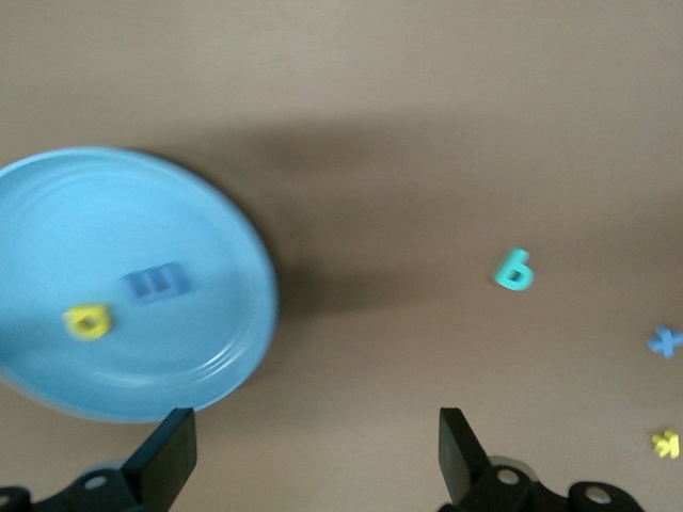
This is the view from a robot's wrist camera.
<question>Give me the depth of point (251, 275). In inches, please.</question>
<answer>Around 11.1 in.</answer>
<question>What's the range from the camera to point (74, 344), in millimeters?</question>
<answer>Around 294 mm.</answer>
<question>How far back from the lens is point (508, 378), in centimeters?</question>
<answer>Around 36.4 cm.</answer>
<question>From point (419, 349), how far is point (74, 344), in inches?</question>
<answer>Around 10.3 in.</answer>
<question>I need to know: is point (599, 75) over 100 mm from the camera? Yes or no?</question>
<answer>Yes.</answer>
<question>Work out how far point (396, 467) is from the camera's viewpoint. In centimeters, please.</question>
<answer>Around 39.0 cm.</answer>
